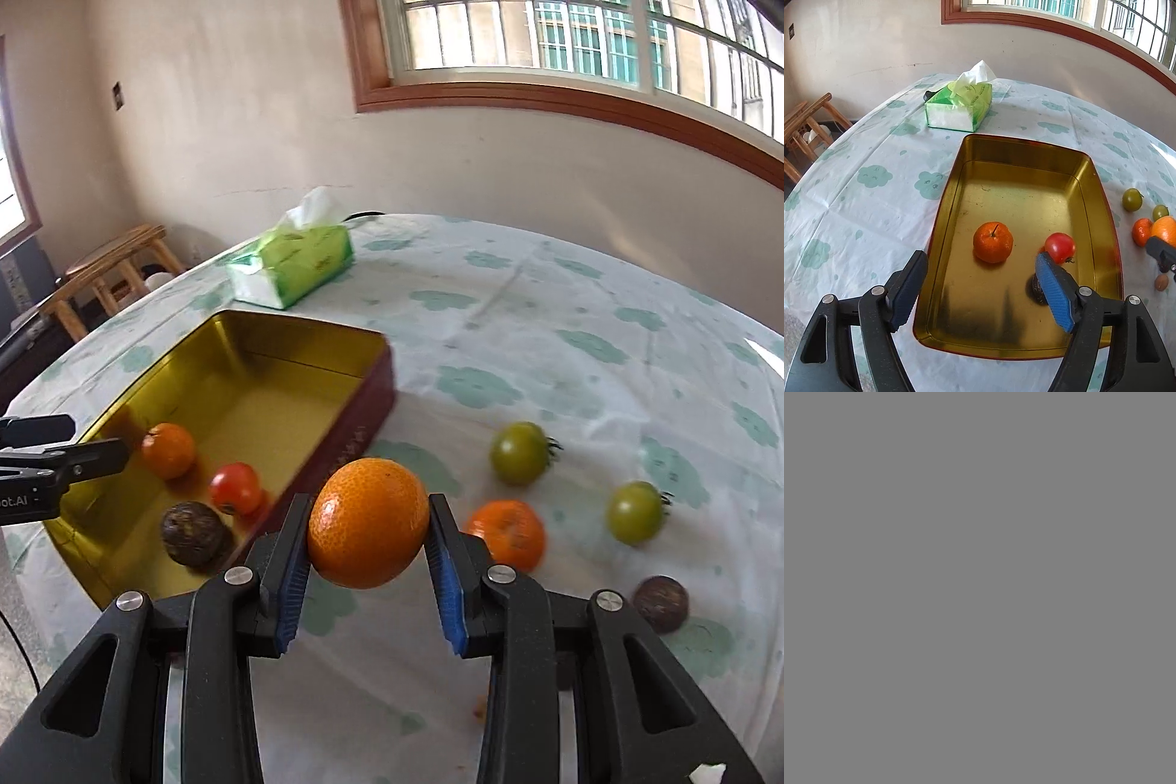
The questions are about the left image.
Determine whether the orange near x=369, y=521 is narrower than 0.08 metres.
yes
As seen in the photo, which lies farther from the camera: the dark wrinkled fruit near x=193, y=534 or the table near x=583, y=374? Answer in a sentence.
Of the dark wrinkled fruit near x=193, y=534 and the table near x=583, y=374, the more remote from the camera is the table.
